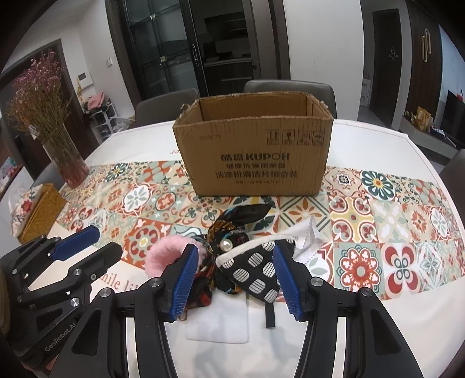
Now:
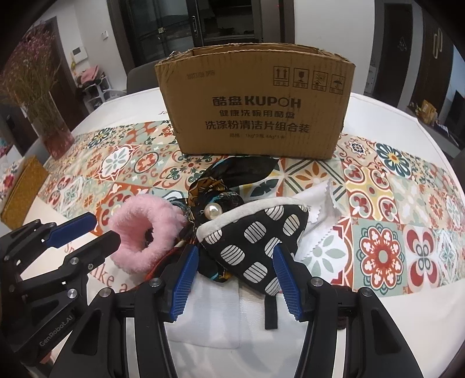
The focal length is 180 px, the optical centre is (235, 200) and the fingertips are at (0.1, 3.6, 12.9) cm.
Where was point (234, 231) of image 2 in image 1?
[242, 259]
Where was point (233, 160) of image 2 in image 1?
[239, 207]
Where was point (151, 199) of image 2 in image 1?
[181, 237]
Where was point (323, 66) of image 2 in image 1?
[306, 126]
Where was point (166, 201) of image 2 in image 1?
[190, 238]
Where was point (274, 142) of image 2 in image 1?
[271, 186]
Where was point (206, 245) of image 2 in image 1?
[222, 269]
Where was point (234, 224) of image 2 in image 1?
[242, 255]
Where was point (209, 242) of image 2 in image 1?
[225, 267]
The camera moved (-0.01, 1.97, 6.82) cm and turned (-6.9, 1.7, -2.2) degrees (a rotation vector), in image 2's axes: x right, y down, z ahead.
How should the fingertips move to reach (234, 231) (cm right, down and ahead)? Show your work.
Match in image 1: (242, 259)
Lens distortion: small
Corrected for the turn = (242, 259) rotated by (6.9, -1.7, 2.2) degrees = (235, 236)
Parallax in y = 236 - 231 = 5 px, too small to triangulate
Depth ≈ 12.9 cm
Right of the camera = (x - centre x) * depth / focal length = (234 - 235) * 12.9 / 180 = -0.1 cm
Down from the camera = (y - centre y) * depth / focal length = (231 - 200) * 12.9 / 180 = 2.2 cm
From the fingertips = (right, down, depth) - fingertips = (-0.1, 2.2, 12.9) - (0.1, 3.6, 12.9) = (-0.2, -1.4, 0.0) cm
Between the fingers? maybe
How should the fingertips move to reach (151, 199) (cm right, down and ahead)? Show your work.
Match in image 1: (181, 237)
Lens distortion: too large to triangulate
Depth ≈ 14.2 cm
Right of the camera ≈ -7.2 cm
Down from the camera ≈ -0.1 cm
From the fingertips = (right, down, depth) - fingertips = (-7.2, -0.1, 14.2) - (0.1, 3.6, 12.9) = (-7.3, -3.7, 1.3) cm
Between the fingers? no
